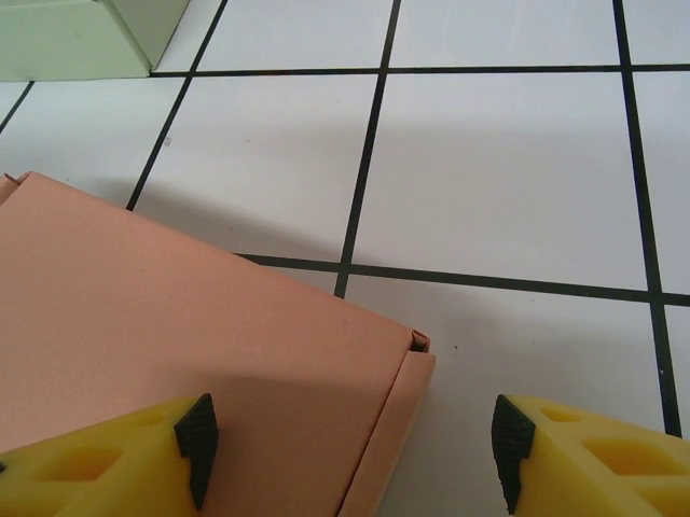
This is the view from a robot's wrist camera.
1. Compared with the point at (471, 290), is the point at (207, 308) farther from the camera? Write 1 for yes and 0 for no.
0
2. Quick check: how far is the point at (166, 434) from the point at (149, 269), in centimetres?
About 6.0 centimetres, straight-line.
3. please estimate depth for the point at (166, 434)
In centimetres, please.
That's 7.3 centimetres.
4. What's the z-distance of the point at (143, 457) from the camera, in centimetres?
Estimated at 6.6 centimetres.
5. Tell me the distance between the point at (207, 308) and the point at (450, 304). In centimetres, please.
Best guess: 7.7 centimetres.
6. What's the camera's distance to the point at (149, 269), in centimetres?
Depth: 12.0 centimetres.
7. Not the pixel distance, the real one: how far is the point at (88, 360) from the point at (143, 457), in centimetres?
It's about 5.8 centimetres.
